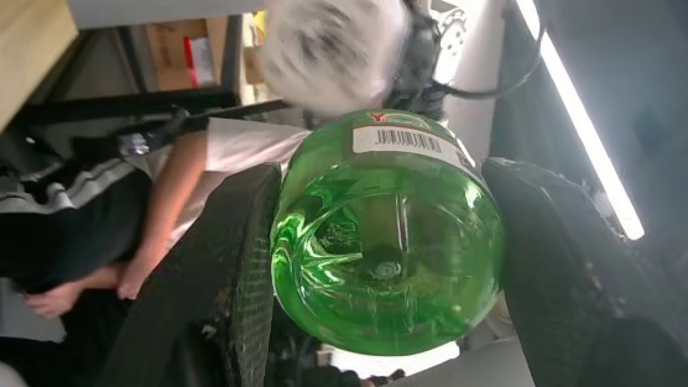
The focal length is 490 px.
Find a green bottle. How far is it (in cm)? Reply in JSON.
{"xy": [387, 236], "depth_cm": 8.6}
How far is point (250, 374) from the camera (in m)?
0.067
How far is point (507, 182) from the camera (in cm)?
8.5
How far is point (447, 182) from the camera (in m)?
0.081
